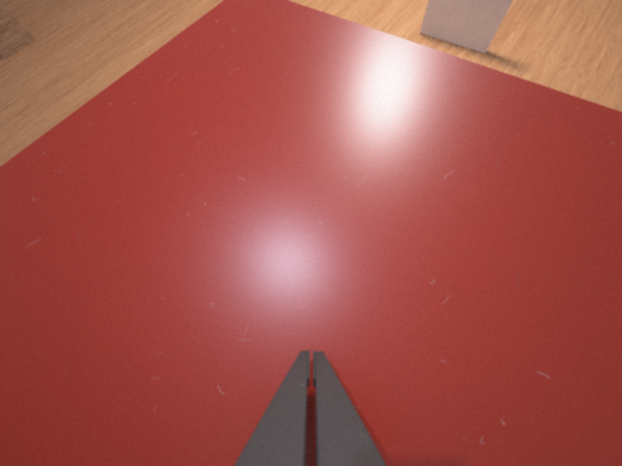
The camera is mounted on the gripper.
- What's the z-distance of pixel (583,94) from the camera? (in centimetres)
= 122.1
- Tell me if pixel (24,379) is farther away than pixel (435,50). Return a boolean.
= false
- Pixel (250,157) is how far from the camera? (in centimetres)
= 21.4
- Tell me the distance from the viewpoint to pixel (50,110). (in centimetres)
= 151.0
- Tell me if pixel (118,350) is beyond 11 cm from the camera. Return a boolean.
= true
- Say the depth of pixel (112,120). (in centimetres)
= 24.6
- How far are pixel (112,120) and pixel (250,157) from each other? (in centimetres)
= 14.9
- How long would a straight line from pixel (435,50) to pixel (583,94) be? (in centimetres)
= 159.2
